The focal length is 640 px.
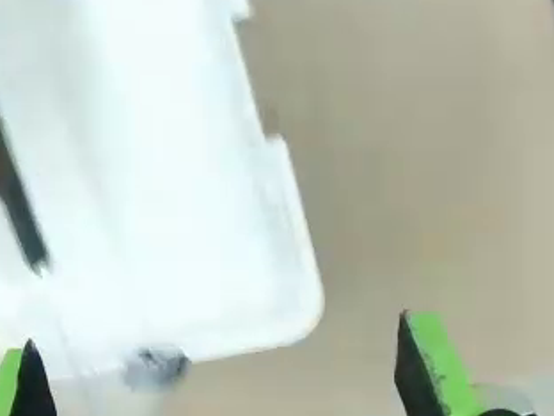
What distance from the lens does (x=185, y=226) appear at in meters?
0.501

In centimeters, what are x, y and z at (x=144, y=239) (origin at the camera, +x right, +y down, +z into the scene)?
(-10.4, 2.5, 50.1)

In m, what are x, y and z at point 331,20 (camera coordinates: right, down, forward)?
(0.045, -0.144, 0.487)

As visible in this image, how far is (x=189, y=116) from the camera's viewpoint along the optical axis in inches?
18.68

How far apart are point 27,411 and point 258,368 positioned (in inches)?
18.56

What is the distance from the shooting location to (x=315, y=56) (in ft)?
1.621

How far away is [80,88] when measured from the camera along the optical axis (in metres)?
0.457

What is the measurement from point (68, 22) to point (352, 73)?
0.734ft

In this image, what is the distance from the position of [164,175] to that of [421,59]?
0.744ft

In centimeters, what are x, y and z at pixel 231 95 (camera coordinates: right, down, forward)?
(-3.3, -8.3, 47.2)

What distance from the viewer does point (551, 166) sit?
54.1 centimetres

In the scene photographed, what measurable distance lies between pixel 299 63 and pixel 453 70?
131 millimetres

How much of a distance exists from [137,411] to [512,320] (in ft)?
1.192

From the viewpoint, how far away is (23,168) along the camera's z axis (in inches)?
18.44

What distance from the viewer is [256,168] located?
0.492 metres

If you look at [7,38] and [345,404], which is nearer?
[7,38]

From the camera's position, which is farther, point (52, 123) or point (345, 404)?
point (345, 404)

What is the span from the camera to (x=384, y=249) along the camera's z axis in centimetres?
55.8

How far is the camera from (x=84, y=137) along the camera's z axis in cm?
46.9

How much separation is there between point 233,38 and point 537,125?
0.273 m
